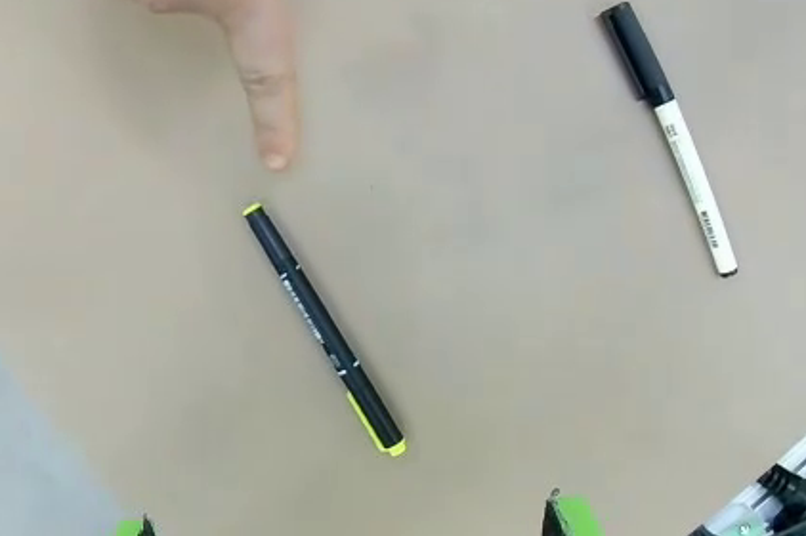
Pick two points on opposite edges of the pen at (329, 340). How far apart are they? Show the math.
Physical span ~ 13.5 cm
Opposite edges: (249, 206), (398, 455)
Span in pixels = sqrt((398 - 249)**2 + (455 - 206)**2) = 290 px
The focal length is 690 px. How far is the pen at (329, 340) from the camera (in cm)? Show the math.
Distance from the camera = focal length * physical span / span in pixels = 690 * 13.5 / 290 = 32.1 cm
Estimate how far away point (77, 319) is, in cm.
33.3
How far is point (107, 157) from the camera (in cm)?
31.8
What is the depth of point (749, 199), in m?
0.291
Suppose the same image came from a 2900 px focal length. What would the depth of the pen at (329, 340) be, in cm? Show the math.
Distance from the camera = focal length * physical span / span in pixels = 2900 * 13.5 / 290 = 135.0 cm
